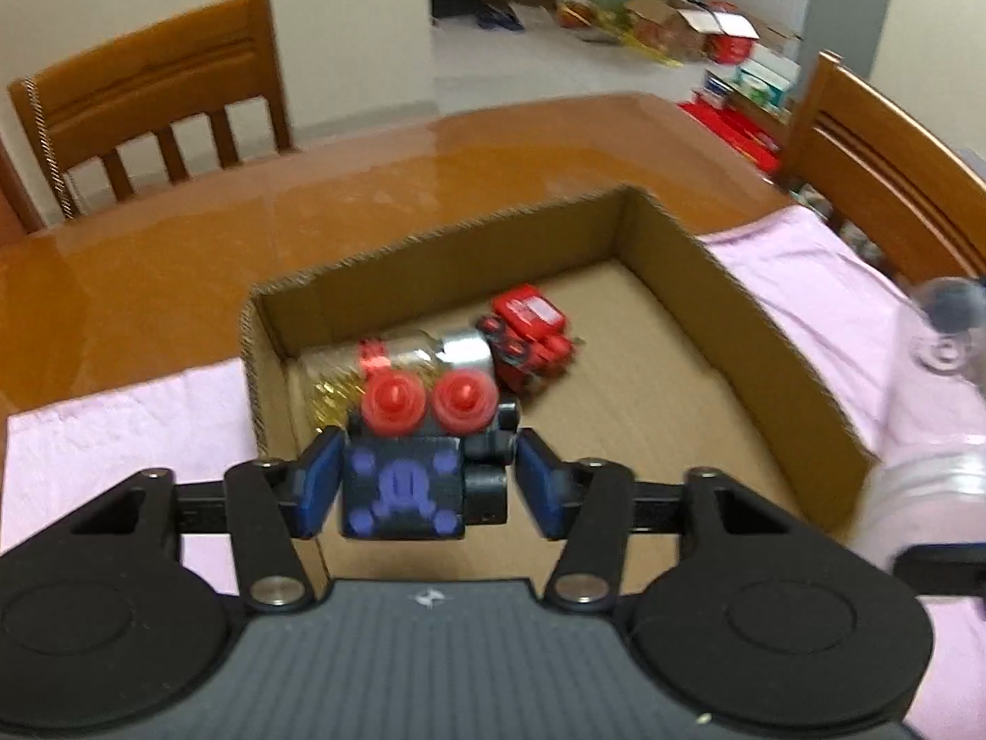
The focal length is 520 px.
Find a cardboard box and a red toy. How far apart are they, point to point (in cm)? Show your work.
Cardboard box: at (683, 376), depth: about 27.6 cm
Red toy: at (525, 327), depth: about 27.2 cm
Offset across the image: about 10.3 cm
Depth offset = 27.6 - 27.2 = 0.4 cm
Total distance = sqrt(offset across the image^2 + depth offset^2) = sqrt(10.3^2 + 0.4^2) = 10.3 cm
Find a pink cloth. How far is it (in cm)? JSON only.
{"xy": [822, 295], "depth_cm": 32.4}
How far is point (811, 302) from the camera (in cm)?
32.1
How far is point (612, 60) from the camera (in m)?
2.543
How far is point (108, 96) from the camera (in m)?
0.555
